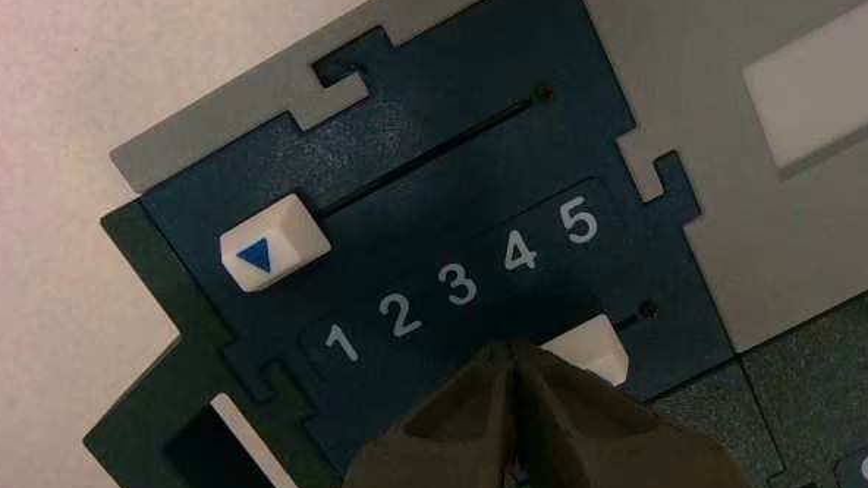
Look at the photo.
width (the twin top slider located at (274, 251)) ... 0.7 in.
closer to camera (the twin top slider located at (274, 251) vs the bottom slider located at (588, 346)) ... The twin top slider.
